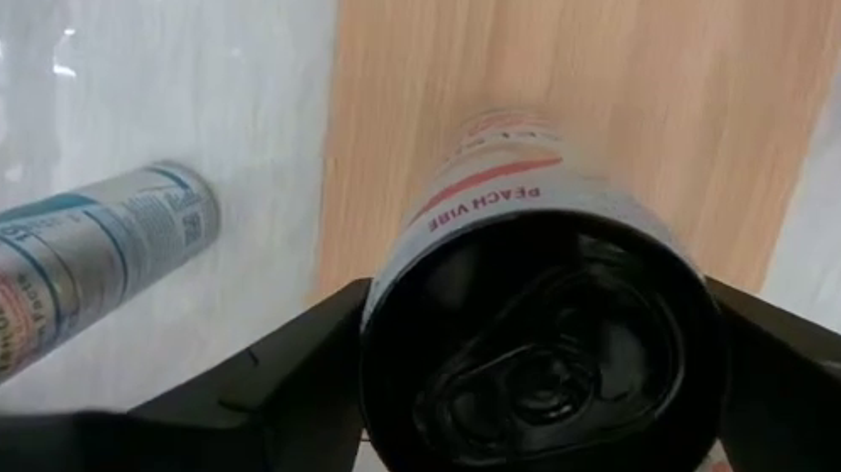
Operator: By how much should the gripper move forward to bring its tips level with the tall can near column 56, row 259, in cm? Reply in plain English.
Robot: 7.5cm in the pointing direction.
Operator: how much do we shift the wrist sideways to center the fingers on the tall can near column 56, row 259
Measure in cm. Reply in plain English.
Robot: Just about 15.8cm left.
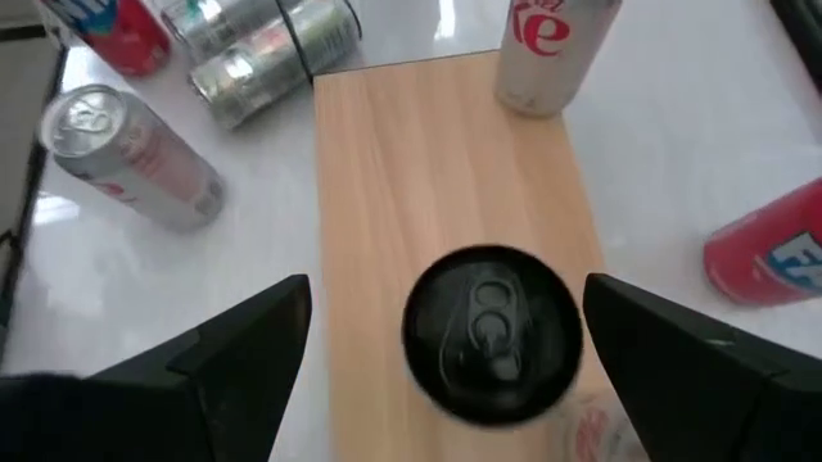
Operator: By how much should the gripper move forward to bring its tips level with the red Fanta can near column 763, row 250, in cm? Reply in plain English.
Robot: 14.4cm in the pointing direction.
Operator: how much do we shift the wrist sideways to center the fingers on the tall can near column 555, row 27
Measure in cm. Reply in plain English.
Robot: Just about 7.4cm right.
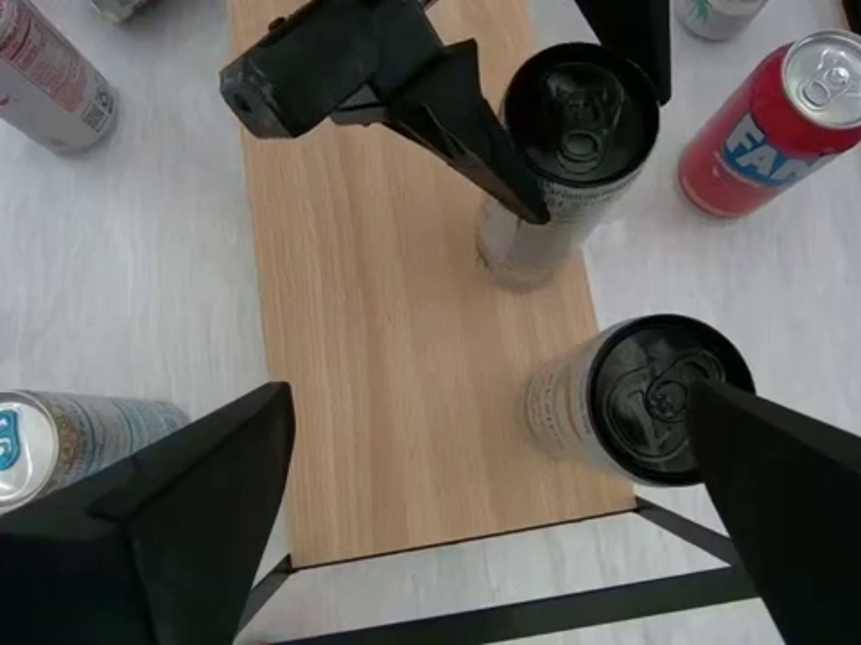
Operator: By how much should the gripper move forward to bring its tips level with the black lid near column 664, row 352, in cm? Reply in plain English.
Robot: 7.8cm in the pointing direction.
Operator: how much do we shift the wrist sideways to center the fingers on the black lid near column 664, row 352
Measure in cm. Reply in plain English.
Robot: Just about 6.2cm right.
